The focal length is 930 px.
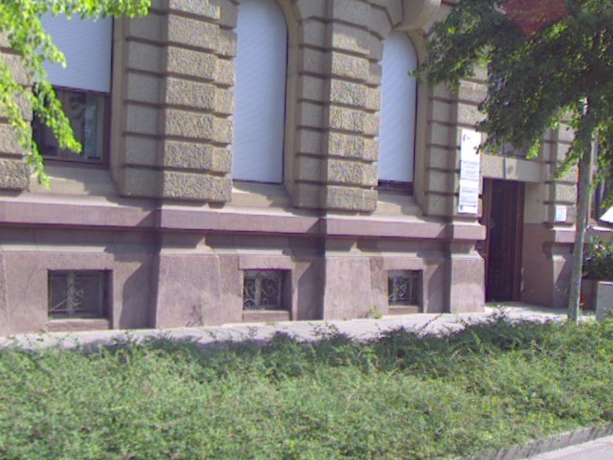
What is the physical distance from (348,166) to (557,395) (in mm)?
7243

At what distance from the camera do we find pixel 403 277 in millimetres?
16646

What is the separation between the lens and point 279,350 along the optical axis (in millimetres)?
8399

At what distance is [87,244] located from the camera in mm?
11807

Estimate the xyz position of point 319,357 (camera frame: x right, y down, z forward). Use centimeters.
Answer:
(10, 115, 876)

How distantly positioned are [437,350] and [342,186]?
665 cm

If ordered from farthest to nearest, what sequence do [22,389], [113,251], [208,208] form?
1. [208,208]
2. [113,251]
3. [22,389]

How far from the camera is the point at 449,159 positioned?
17392 mm

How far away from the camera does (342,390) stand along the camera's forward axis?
732 cm

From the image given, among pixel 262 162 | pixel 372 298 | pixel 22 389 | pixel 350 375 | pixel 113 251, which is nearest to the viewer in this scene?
pixel 22 389

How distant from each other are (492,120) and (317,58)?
10.3 feet

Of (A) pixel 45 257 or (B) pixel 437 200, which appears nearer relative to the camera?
(A) pixel 45 257

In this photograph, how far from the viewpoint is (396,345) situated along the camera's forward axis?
10.3 metres

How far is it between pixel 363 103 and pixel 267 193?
2491 millimetres

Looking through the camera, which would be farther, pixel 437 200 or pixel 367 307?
pixel 437 200

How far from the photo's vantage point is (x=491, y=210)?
1936 cm

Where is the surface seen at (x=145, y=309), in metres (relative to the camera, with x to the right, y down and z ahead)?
(-2.19, 1.02, 12.38)

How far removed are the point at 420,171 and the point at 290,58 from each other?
12.2 feet

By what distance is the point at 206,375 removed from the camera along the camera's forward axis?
7508mm

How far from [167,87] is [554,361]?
630 cm

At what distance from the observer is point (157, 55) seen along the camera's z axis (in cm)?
1255

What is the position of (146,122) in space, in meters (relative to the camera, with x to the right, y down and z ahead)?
(-2.18, -1.39, 12.46)

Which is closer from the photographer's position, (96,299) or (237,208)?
(96,299)
